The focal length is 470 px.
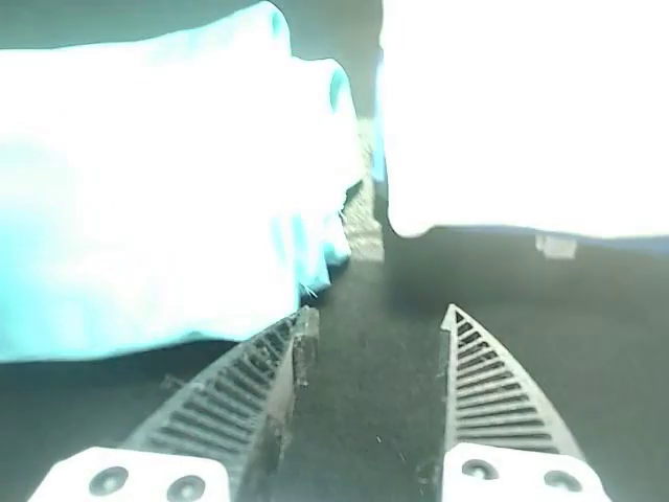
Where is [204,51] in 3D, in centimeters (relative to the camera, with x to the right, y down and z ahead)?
(-6.4, -9.8, 24.4)

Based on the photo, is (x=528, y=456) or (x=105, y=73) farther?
(x=105, y=73)

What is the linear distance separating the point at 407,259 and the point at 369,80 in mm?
97

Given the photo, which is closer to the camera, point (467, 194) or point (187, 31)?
point (467, 194)

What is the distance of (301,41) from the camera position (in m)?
0.254

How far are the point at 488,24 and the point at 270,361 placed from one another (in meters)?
0.162

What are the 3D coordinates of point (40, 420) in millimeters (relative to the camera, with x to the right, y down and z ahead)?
(-137, 84, 227)

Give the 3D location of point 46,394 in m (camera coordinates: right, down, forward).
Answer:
(-0.135, 0.072, 0.228)

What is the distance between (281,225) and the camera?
0.238 meters

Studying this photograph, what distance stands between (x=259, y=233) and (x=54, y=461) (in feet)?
0.474

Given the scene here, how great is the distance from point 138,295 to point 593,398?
230 millimetres

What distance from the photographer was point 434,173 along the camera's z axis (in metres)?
0.185

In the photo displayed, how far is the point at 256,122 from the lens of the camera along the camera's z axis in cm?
24.1

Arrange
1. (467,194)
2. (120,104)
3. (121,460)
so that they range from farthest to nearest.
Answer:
(120,104), (467,194), (121,460)

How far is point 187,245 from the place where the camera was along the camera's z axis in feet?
0.771

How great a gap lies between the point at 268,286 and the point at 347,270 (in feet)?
0.134

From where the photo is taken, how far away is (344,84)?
0.821 feet

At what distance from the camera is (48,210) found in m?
0.232

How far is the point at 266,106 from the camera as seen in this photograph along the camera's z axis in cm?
24.2

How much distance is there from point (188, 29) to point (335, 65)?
0.081 m

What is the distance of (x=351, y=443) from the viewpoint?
0.768 ft

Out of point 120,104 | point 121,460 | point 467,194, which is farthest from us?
point 120,104
